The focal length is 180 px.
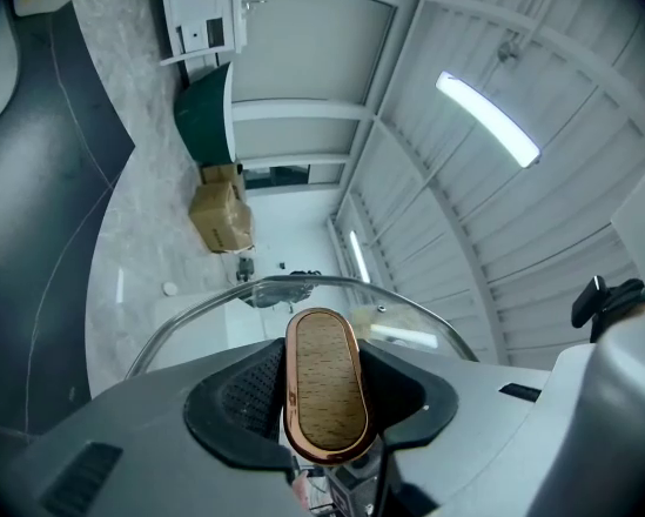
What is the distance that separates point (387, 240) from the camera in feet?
10.428

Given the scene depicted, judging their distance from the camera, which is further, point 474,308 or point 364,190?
point 364,190

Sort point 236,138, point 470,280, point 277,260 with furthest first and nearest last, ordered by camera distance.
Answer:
point 277,260, point 236,138, point 470,280

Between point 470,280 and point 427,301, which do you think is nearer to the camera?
point 470,280

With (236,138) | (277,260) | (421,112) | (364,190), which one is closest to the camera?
(421,112)

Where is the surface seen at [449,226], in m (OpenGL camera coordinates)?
(1.351, 0.335, -1.667)

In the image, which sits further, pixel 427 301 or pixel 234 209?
pixel 427 301

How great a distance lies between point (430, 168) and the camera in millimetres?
1954

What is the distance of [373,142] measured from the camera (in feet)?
8.997

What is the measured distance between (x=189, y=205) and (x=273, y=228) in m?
2.889

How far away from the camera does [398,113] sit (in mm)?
2110

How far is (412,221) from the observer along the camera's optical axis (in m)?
2.448

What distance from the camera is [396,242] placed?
2.926 m

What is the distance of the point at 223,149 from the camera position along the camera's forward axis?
1.767m

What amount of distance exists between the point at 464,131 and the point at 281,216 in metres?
3.893

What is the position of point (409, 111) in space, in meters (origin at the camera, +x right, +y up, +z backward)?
(1.232, 2.048, -1.920)

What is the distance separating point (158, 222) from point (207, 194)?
0.907 m

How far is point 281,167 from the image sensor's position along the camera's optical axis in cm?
333.1

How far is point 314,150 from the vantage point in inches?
118.04

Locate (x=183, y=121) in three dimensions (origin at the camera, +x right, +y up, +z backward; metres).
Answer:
(-1.467, 1.451, -1.303)

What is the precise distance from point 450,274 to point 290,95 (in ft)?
10.604

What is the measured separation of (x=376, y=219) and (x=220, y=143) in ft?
9.479

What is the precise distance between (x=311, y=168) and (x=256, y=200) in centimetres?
133.7
